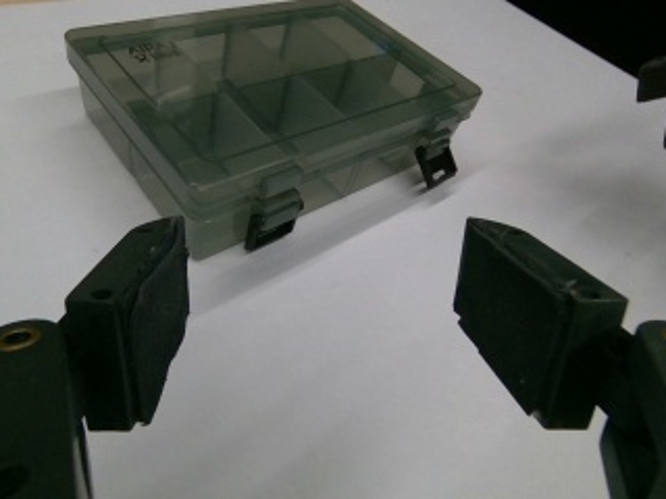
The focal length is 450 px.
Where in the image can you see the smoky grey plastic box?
(271,125)

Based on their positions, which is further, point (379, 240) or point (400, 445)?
point (379, 240)

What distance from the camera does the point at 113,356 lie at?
0.069 meters

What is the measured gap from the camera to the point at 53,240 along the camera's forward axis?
19.4 cm

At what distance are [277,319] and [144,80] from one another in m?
0.131

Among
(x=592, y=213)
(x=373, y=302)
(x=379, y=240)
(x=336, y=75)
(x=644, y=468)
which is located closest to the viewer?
(x=644, y=468)

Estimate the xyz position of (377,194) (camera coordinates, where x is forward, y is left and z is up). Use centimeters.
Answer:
(27.1, -2.6, 3.3)

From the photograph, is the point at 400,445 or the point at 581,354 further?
the point at 400,445

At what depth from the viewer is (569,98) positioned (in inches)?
16.98

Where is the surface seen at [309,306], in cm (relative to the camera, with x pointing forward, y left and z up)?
(20.9, 1.1, -2.6)

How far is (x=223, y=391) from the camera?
173mm

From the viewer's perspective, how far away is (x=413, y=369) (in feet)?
0.669

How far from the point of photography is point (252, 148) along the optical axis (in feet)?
0.631

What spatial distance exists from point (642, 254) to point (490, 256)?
271 millimetres

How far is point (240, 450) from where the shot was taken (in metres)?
0.161

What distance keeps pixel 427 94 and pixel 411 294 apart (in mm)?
115

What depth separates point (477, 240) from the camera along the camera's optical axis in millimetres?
97

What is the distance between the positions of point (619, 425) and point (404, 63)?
27.9cm
